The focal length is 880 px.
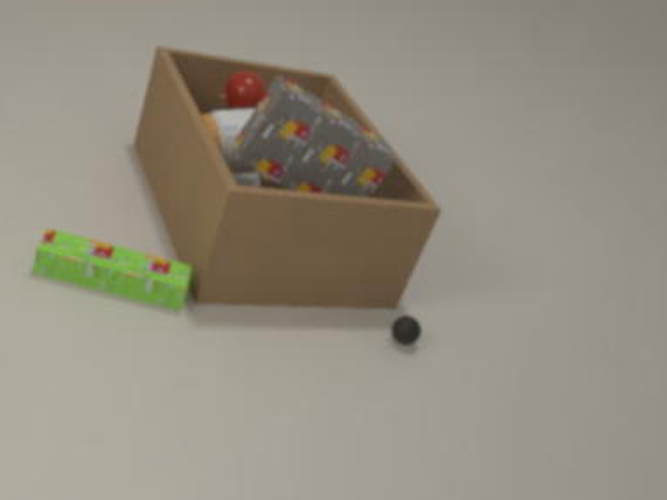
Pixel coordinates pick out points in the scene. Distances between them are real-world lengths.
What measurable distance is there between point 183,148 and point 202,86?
0.221 metres

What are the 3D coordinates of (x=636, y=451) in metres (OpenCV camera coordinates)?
(0.395, 0.263, 1.157)

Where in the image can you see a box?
[111,269]

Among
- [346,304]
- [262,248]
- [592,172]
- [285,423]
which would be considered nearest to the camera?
[285,423]

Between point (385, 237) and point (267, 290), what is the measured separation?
0.169m

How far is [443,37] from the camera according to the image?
8.184ft

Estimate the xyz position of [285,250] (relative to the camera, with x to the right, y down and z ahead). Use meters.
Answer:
(-0.061, 0.000, 1.107)

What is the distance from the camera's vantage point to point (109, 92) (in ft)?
4.994

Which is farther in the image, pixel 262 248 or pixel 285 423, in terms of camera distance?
pixel 262 248

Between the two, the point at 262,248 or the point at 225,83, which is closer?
the point at 262,248

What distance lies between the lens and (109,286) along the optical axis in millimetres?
1062

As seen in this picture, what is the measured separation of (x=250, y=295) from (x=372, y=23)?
1436 mm

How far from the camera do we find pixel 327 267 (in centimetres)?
115.2

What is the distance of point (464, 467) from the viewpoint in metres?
1.020

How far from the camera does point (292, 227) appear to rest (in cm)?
108.9

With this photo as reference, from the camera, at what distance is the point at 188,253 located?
1.136 meters

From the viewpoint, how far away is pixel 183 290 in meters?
1.067

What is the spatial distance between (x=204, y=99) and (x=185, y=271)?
1.274 ft
